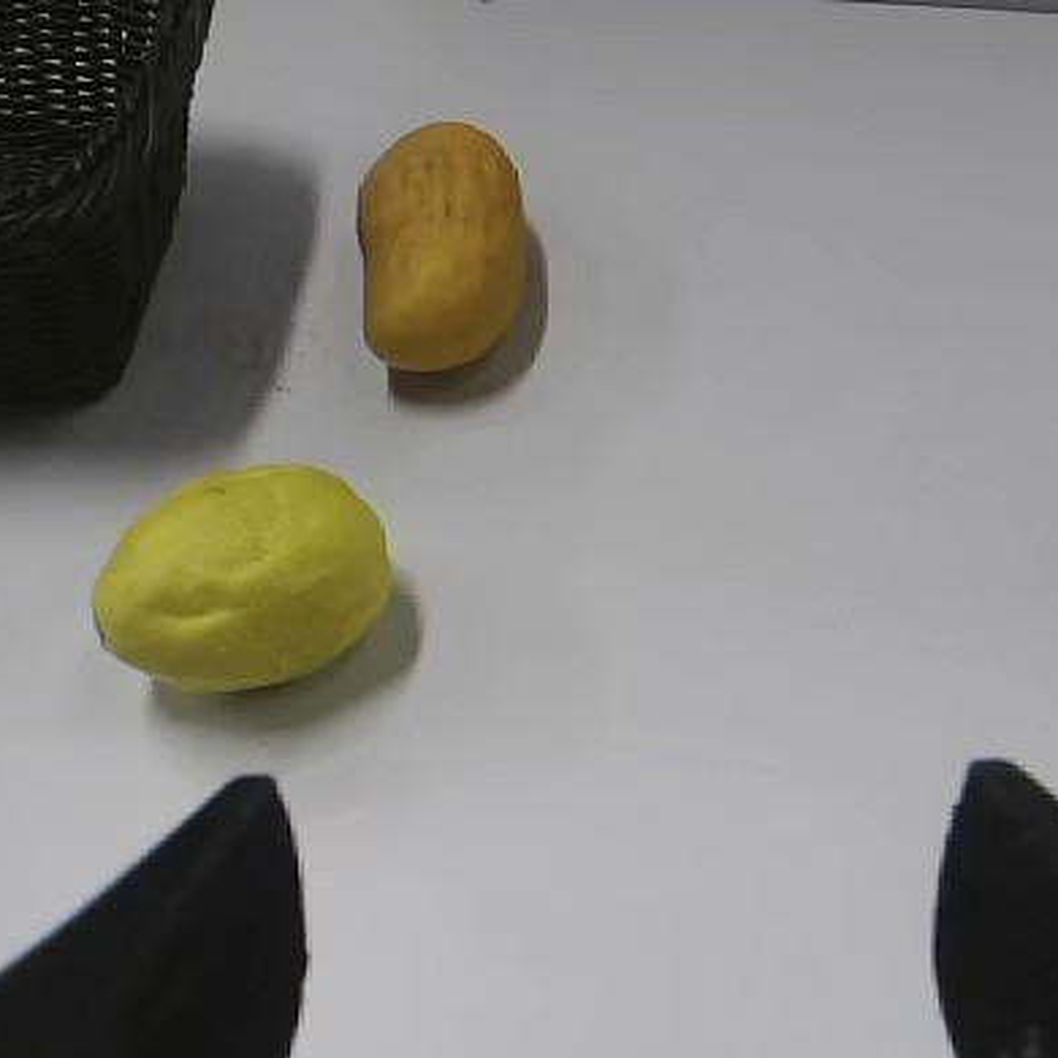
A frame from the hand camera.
[INFO] lens-to-lemon distance: 0.37 metres
[INFO] the orange fruit width: 0.06 metres
